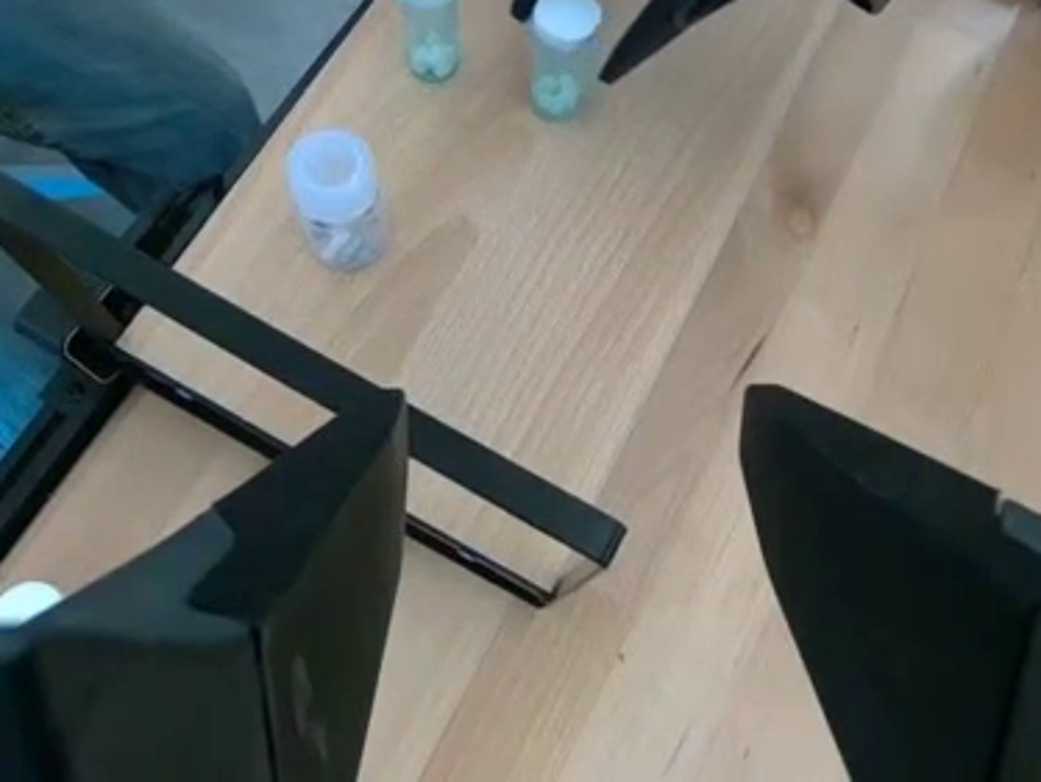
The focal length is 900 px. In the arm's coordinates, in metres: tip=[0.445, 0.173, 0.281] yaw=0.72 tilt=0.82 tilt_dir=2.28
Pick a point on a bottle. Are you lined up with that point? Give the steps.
Bottle: at (335, 193)
Spot straight below the gripper: (527, 630)
Error right in the picture ≈ -0.072 m
Error up in the picture ≈ 0.138 m
Picture right, in the arm's axes = (cos(yaw), sin(yaw)) = (cos(0.72), sin(0.72)) = (0.752, 0.659)
Picture up, in the arm's axes = (-sin(yaw), cos(yaw)) = (-0.659, 0.752)
Move = error right * picture right + error up * picture up = -0.072 * (0.752, 0.659) + 0.138 * (-0.659, 0.752) = (-0.145, 0.056) m
Goal = tip + move = (0.445, 0.173) + (-0.145, 0.056) = (0.300, 0.229) m
Distance to move = sqrt((-0.145)^2 + 0.056^2) = 0.155 m
Lined up (within 0.02 m)? 0.155 >= 0.02, so no
